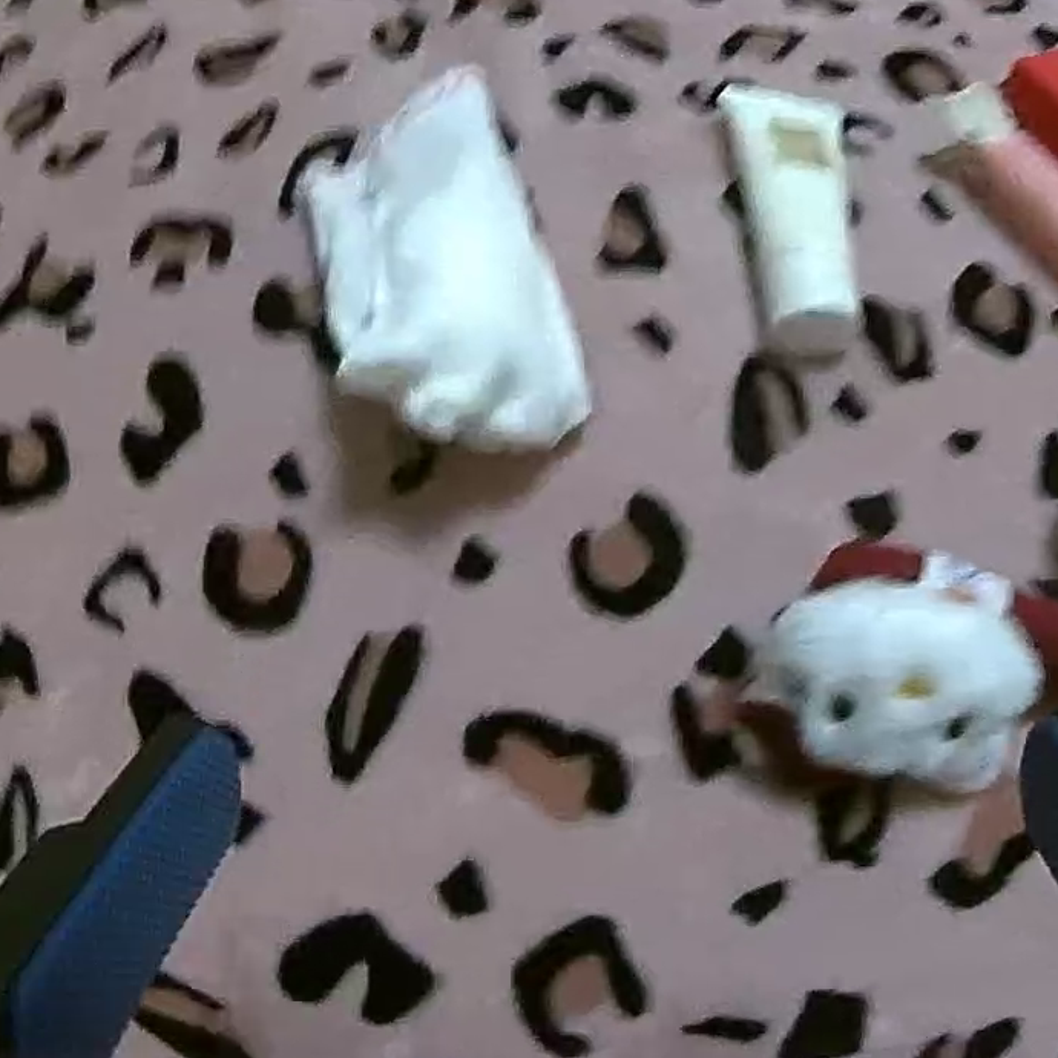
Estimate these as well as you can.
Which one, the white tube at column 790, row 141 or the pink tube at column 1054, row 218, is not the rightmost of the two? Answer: the white tube
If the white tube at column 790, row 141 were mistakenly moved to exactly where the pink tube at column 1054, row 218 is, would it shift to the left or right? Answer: right
